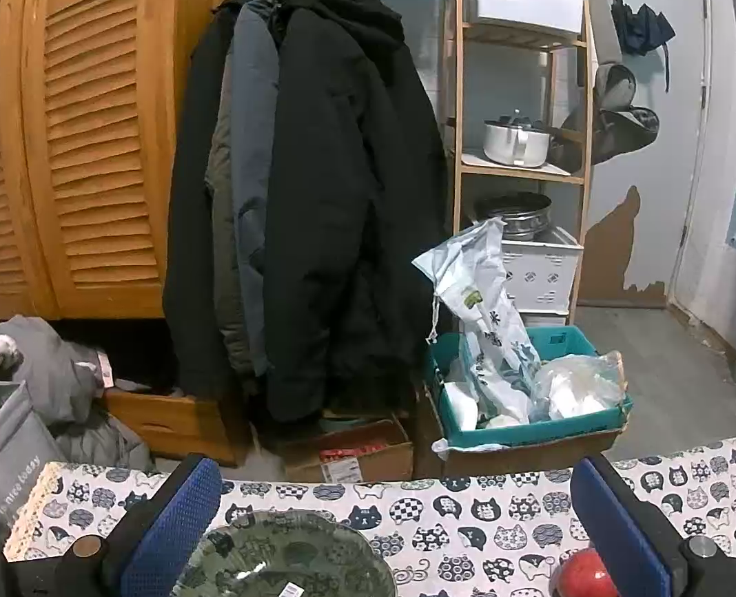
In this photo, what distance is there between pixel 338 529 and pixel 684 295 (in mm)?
2009

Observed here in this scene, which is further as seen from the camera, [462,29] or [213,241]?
[462,29]

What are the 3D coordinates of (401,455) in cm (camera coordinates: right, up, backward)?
(6.8, -32.9, -84.5)

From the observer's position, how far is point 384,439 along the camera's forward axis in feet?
2.904

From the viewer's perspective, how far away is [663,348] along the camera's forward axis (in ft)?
4.723

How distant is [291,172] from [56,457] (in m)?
0.592

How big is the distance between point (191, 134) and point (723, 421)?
1.692 metres

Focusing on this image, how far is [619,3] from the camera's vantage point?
1113 mm

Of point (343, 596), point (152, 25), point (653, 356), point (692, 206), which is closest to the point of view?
point (343, 596)

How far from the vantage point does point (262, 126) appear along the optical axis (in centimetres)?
59.0

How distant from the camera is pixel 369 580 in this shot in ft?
1.195

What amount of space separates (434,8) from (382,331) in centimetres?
86.3

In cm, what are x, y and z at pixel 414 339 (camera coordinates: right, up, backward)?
(8.2, -7.2, -74.2)

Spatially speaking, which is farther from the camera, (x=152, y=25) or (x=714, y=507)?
(x=152, y=25)

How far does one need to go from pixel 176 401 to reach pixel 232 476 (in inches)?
9.56

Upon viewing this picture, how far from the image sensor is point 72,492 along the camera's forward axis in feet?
1.469

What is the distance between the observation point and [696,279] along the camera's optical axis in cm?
155.3

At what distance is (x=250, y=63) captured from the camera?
58.0 centimetres

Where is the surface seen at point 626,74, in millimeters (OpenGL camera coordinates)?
(590, 543, -754)

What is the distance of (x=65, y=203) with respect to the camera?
2.244 ft

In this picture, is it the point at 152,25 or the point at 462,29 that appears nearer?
the point at 152,25

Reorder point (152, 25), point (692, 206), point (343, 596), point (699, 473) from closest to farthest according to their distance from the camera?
point (343, 596) < point (699, 473) < point (152, 25) < point (692, 206)

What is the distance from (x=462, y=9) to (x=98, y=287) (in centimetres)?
93.9
